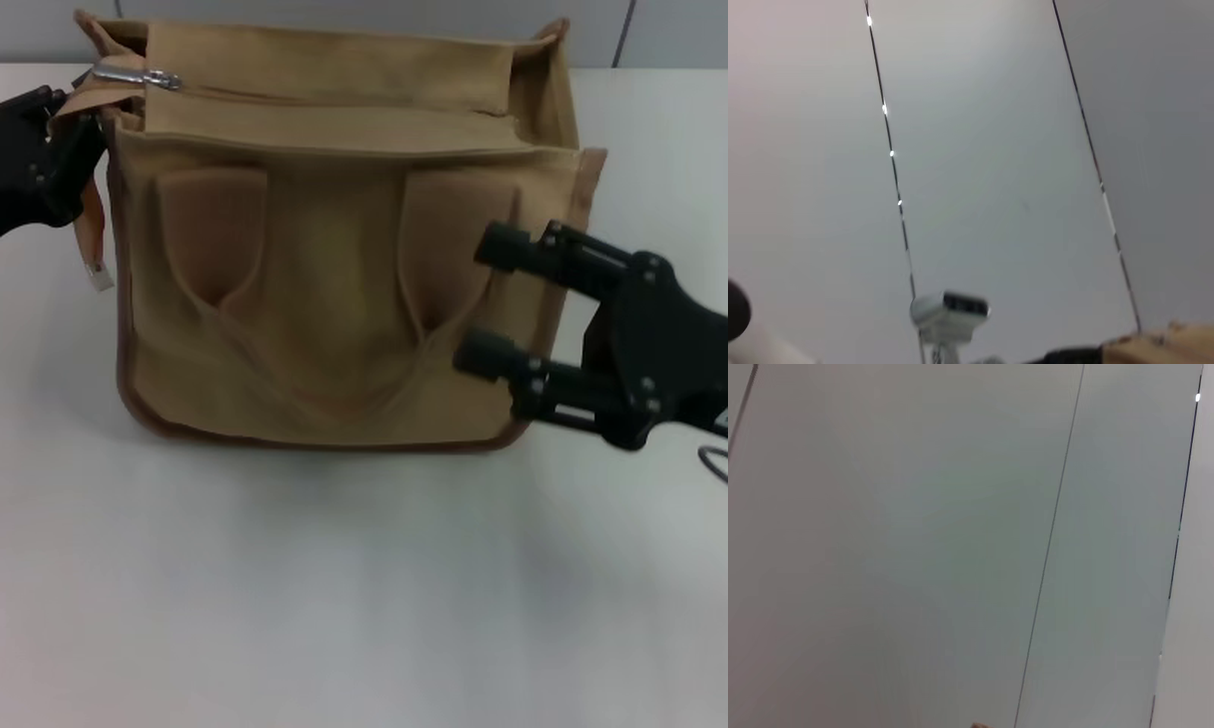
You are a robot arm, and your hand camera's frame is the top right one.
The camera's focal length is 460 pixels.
**Question:** What is the depth value of the spot at pixel column 780, row 223 (cm)? Just the number.
**Answer:** 86.9

**Question:** Say whether the spot at pixel column 1031, row 239 is located less than 70 cm from the camera that shot this.
**Answer:** no

**Question:** please estimate depth for the spot at pixel column 833, row 164
(Unit: cm) Just the number.
**Answer:** 91.6

